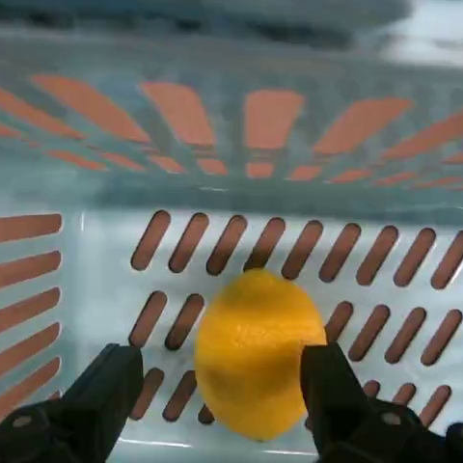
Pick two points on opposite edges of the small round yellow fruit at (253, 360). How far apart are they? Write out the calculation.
Actual span ≈ 7.8 cm
Endpoints: (233, 431), (279, 276)
Apparent span = √((279 − 233)² + (431 − 276)²) = 162 px
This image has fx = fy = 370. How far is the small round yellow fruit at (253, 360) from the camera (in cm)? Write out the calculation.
Depth = focal length × actual span ÷ apparent span = 370 × 7.8 ÷ 162 = 17.8 cm
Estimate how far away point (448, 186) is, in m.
0.173
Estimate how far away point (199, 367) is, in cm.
18.1
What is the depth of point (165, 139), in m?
0.109
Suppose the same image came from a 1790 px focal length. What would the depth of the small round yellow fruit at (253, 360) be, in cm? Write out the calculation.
Depth = focal length × actual span ÷ apparent span = 1790 × 7.8 ÷ 162 = 86.2 cm
